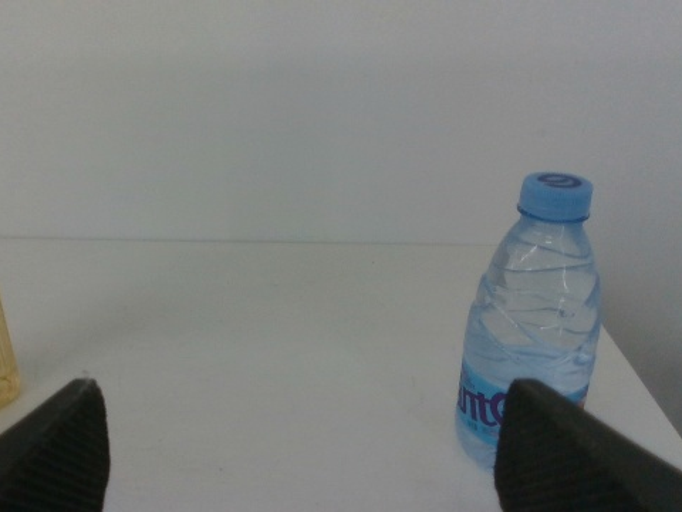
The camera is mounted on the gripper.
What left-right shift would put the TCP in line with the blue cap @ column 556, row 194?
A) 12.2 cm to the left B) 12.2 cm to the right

B

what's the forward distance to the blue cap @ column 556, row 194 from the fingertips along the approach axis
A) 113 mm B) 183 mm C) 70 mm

B

